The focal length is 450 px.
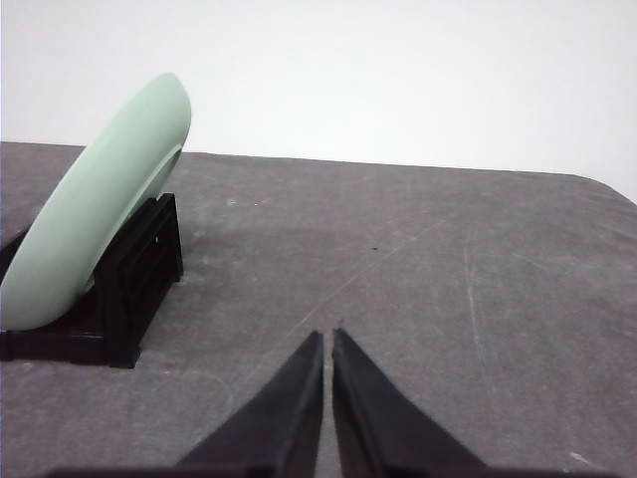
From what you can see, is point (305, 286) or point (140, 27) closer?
point (305, 286)

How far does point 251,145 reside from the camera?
0.71 metres

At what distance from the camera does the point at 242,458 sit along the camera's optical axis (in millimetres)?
68

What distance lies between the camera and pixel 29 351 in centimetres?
29.8

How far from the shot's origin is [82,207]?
0.23 m

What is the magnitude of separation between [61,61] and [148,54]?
5.12 inches

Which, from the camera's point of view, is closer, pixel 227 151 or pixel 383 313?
pixel 383 313

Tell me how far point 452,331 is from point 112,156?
0.27m

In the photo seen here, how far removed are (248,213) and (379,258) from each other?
0.17 meters

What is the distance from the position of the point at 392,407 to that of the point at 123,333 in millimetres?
254

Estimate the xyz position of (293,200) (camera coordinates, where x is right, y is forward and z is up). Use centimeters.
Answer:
(-4.3, 56.6, 4.7)

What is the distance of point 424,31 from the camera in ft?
2.08

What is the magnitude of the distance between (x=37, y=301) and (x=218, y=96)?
50.1 cm

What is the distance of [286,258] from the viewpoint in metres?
0.44

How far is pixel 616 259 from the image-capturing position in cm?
47.7

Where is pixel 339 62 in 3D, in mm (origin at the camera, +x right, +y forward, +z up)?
(18, 654, 254)

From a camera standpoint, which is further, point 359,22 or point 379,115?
point 379,115

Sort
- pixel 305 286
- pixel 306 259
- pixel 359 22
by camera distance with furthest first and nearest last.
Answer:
pixel 359 22, pixel 306 259, pixel 305 286

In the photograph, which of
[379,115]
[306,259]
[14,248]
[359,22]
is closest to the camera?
[14,248]

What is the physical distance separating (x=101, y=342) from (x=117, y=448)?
0.07 m

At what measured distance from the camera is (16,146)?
2.238 ft

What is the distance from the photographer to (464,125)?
692mm

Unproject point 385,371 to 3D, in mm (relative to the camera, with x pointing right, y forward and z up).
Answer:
(40, 311, -93)
